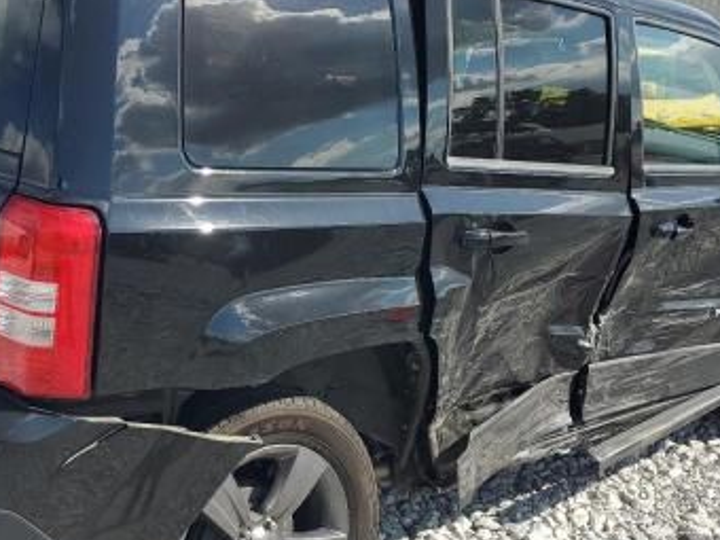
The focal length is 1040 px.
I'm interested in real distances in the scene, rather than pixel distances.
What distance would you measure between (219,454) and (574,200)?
1489mm

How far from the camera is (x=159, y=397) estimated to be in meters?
2.35

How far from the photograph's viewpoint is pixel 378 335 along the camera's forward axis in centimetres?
270

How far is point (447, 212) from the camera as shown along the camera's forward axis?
9.27 ft

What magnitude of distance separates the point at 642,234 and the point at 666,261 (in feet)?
0.80

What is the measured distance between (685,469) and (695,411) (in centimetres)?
46

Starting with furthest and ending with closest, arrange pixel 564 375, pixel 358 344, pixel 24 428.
pixel 564 375
pixel 358 344
pixel 24 428

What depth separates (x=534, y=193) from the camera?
3144mm

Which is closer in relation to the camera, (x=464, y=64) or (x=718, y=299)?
(x=464, y=64)

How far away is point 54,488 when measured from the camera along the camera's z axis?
2178mm

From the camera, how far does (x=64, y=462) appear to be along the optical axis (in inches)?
85.6

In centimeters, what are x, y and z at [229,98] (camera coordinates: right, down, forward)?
(-30, -39, 238)

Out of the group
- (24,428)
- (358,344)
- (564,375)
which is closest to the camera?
(24,428)

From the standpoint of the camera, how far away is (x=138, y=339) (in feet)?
7.34

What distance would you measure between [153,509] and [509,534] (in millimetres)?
1726

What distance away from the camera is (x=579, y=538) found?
374 centimetres

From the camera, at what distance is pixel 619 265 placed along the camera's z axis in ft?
11.6

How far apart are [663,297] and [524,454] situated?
0.85 m

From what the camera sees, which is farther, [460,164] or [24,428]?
[460,164]

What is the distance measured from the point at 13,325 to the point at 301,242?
27.2 inches

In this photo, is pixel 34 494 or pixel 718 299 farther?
pixel 718 299

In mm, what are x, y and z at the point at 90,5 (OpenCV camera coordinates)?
(-565, -554, 2168)

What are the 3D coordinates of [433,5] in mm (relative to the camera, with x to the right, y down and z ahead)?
(194, -707, 2811)
